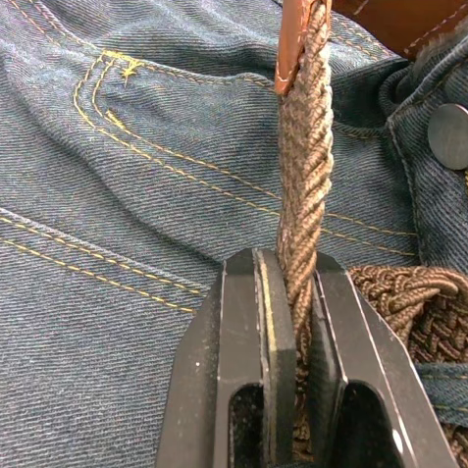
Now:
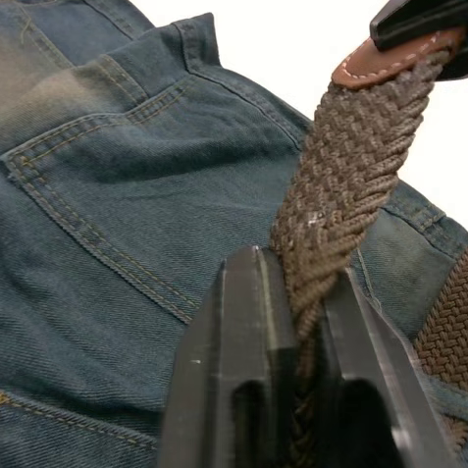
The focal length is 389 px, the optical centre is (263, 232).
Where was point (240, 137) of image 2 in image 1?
out of view
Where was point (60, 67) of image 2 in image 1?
out of view
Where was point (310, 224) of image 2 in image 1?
moved
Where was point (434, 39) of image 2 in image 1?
moved
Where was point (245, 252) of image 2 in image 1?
on the gripper
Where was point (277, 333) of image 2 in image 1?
on the gripper
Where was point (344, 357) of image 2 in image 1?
on the gripper
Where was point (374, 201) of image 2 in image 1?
moved
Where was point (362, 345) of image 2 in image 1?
on the gripper
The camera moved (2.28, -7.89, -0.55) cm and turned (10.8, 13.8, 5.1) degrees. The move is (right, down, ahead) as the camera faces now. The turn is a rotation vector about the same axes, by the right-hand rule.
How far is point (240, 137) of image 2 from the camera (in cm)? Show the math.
Same point in image 1: out of view, so can't triangulate
Depth ≈ 24.1 cm
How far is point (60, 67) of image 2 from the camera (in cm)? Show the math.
Same point in image 1: out of view, so can't triangulate
Depth ≈ 26.7 cm
